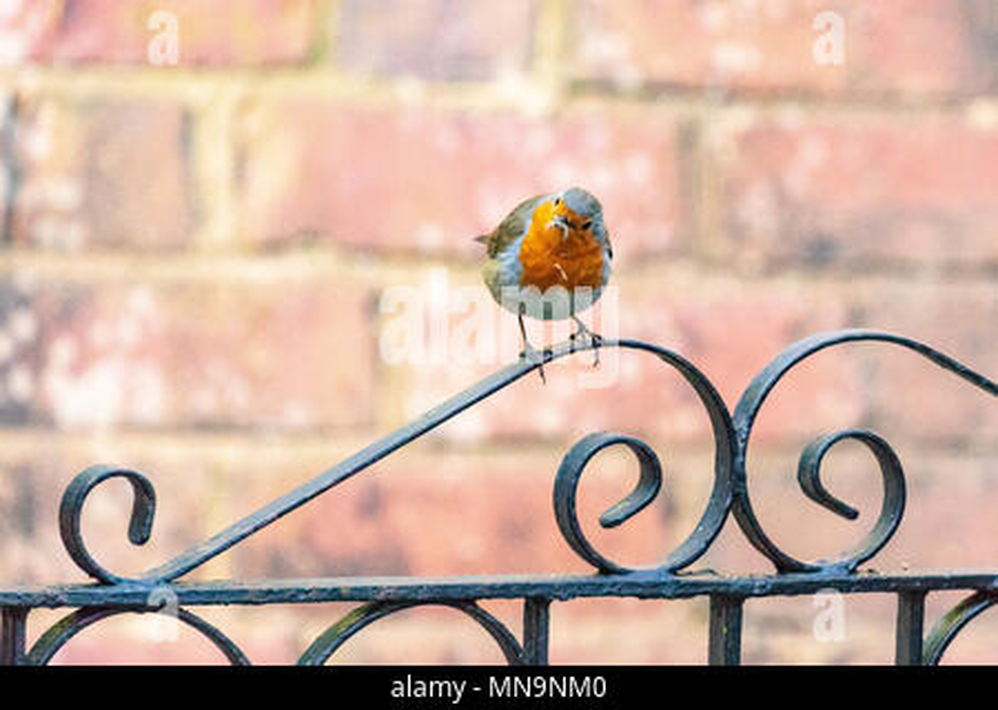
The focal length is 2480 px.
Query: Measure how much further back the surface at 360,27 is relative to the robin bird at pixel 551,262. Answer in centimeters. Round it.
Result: Along the optical axis, the surface at 360,27 is offset behind the robin bird at pixel 551,262 by 23 cm.
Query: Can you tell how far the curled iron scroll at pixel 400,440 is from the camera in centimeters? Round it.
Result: The curled iron scroll at pixel 400,440 is at a depth of 128 cm.
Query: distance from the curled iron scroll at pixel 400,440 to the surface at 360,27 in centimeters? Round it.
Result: The direct distance between the curled iron scroll at pixel 400,440 and the surface at 360,27 works out to 56 cm.
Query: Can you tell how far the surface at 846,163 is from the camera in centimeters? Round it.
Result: Relative to the camera, the surface at 846,163 sits at a depth of 181 cm.
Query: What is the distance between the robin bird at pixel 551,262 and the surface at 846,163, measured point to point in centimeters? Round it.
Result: The 3D distance between the robin bird at pixel 551,262 and the surface at 846,163 comes to 37 cm.
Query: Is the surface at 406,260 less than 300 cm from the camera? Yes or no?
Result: yes
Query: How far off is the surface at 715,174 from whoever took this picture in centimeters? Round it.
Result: Along the camera's viewing axis, the surface at 715,174 is 180 cm out.
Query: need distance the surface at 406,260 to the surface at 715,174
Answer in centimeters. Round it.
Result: The real-world distance between the surface at 406,260 and the surface at 715,174 is approximately 23 cm.
